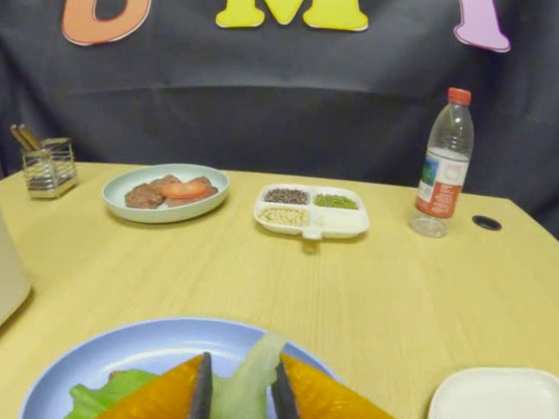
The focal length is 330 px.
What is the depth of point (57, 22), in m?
0.634
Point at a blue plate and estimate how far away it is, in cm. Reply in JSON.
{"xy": [152, 343], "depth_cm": 21.5}
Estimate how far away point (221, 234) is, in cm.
42.0
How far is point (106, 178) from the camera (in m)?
0.634
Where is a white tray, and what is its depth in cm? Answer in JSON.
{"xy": [332, 222], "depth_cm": 43.1}
